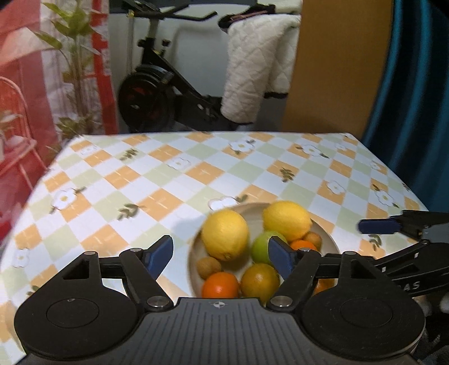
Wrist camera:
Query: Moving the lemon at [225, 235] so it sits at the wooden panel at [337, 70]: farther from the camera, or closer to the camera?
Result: Farther
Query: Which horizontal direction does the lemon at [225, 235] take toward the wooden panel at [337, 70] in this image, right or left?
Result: Right
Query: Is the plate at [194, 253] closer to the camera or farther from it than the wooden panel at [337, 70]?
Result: Closer
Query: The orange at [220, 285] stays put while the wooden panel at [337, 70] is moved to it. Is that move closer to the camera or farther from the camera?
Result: Closer
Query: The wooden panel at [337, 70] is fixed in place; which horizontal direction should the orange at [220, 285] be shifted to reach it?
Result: Right
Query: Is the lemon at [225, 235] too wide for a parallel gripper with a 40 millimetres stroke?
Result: Yes
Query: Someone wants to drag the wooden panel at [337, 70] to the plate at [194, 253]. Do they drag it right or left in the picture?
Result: Left
